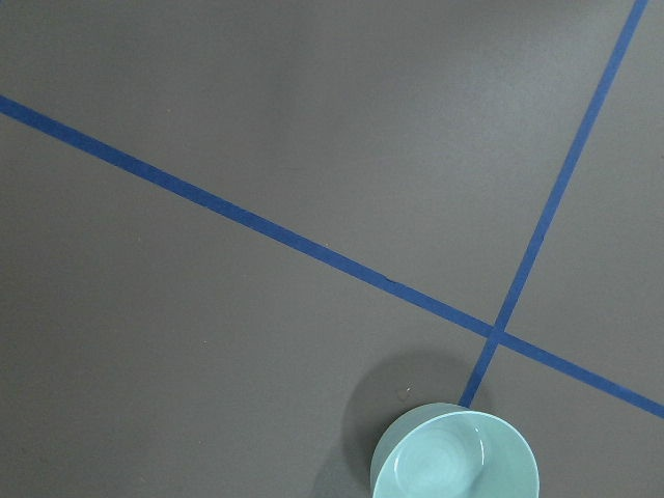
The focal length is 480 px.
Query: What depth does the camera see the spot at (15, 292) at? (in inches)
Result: approximately 12.1 inches
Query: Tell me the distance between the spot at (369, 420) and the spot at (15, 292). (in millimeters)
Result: approximately 255 millimeters
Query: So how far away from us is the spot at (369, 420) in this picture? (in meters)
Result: approximately 0.354 meters
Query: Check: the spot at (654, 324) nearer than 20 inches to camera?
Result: yes
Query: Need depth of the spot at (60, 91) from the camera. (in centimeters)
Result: approximately 30.3 centimeters
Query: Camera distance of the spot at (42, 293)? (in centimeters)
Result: approximately 30.9 centimeters
